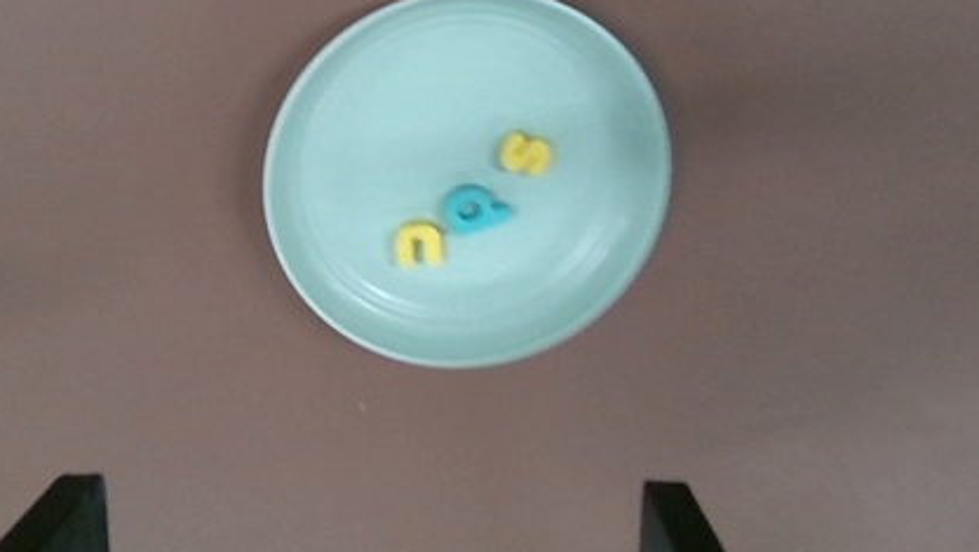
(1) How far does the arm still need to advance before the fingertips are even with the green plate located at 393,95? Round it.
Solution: 29cm
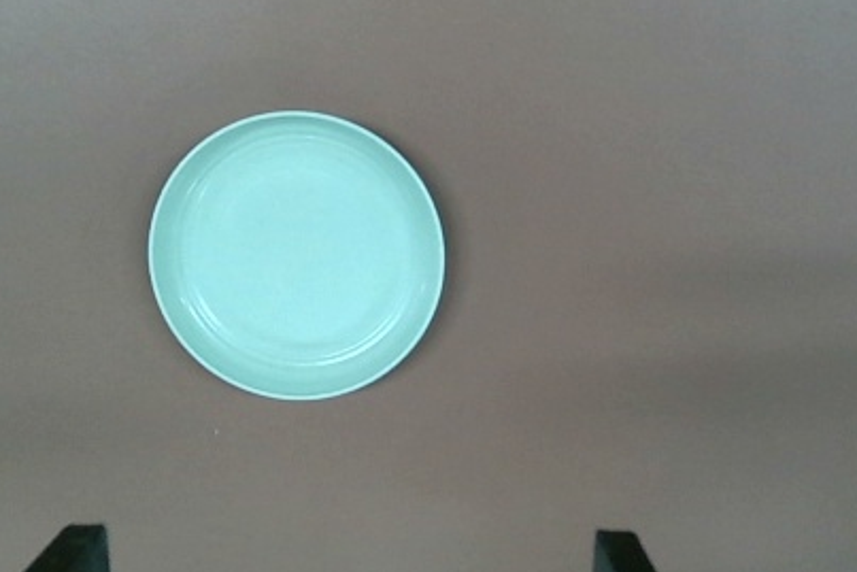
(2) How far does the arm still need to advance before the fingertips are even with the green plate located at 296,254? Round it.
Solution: 42cm
